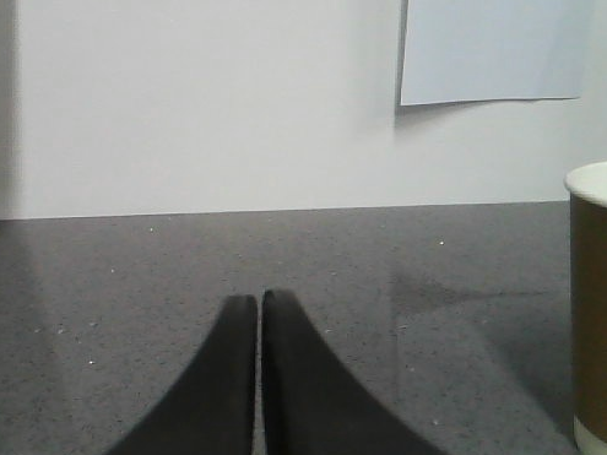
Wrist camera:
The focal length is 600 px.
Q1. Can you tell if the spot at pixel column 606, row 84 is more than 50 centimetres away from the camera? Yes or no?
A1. yes

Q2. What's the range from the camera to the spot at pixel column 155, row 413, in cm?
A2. 7.8 centimetres

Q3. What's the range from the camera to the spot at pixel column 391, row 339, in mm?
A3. 410 millimetres

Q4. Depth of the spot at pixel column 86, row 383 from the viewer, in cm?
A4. 35.7 centimetres

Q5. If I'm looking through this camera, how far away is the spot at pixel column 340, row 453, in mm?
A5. 70 millimetres

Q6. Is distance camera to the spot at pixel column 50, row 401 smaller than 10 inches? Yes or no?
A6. no

